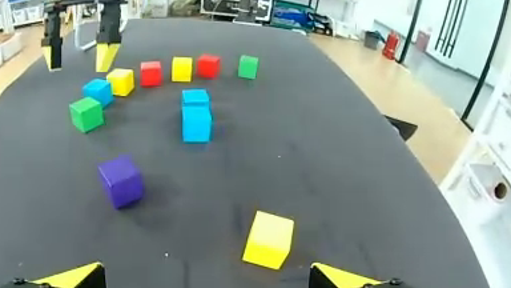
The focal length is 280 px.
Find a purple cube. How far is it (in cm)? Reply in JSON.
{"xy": [119, 172], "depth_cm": 22.8}
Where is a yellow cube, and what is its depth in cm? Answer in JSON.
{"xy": [269, 239], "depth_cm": 19.4}
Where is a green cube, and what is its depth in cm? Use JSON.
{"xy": [85, 112], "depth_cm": 29.8}
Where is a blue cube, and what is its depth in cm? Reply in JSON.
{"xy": [97, 88], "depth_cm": 33.7}
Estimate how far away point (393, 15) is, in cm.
362.5
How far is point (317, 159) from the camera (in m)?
0.318
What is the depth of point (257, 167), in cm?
29.6
